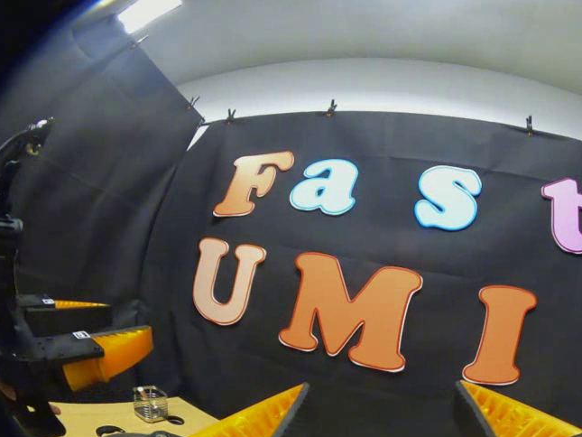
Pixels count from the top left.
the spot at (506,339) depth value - 48.5 cm
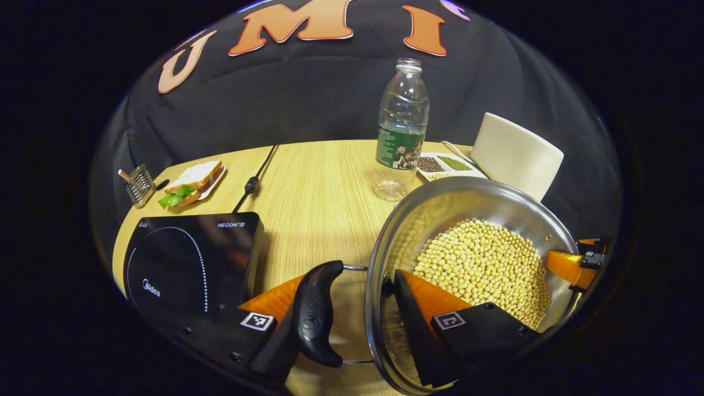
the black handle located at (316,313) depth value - 7.3 cm
